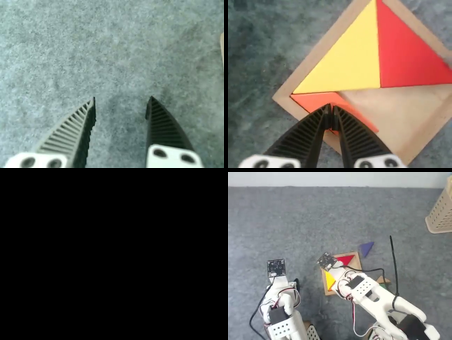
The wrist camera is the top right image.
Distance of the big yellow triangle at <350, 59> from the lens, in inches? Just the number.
5.0
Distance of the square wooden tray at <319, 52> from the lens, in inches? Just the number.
5.0
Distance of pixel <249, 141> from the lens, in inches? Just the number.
5.4
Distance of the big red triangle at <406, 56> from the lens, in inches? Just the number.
5.1
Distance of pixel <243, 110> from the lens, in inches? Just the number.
5.3
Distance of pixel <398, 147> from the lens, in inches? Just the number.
5.5
